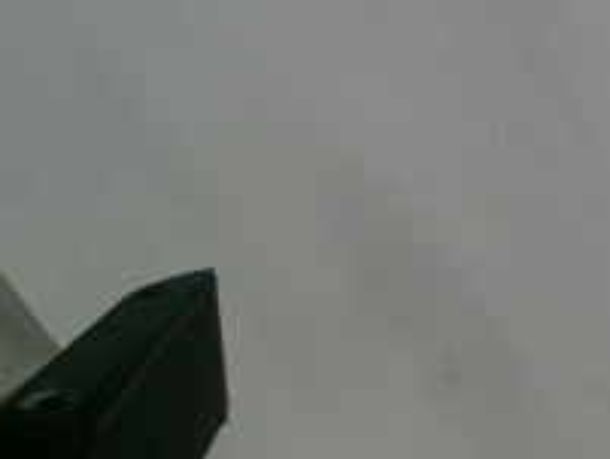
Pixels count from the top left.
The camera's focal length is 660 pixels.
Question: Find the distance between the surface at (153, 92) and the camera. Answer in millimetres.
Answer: 231mm

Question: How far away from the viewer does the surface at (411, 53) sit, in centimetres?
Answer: 22cm

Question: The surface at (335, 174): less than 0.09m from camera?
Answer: no

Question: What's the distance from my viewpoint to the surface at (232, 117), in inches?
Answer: 9in

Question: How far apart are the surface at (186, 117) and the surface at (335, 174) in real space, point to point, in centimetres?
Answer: 5cm

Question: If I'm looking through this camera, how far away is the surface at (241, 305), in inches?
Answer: 9in

